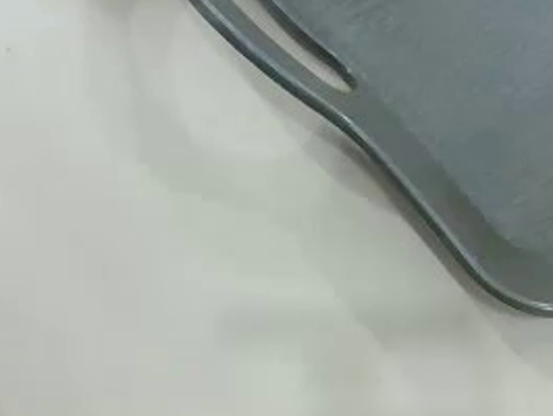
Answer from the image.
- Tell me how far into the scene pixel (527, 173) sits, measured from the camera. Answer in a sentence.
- The estimated depth of pixel (527, 173) from the camera is 9.6 inches.
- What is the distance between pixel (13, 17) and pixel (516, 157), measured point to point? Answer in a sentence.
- Measured in 3D, the distance from pixel (13, 17) to pixel (516, 157) is 7.7 inches.
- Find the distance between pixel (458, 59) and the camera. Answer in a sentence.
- From the viewpoint of this photo, pixel (458, 59) is 10.0 inches away.
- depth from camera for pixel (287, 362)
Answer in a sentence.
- Pixel (287, 362) has a depth from the camera of 9.5 inches.
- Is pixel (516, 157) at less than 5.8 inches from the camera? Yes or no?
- no
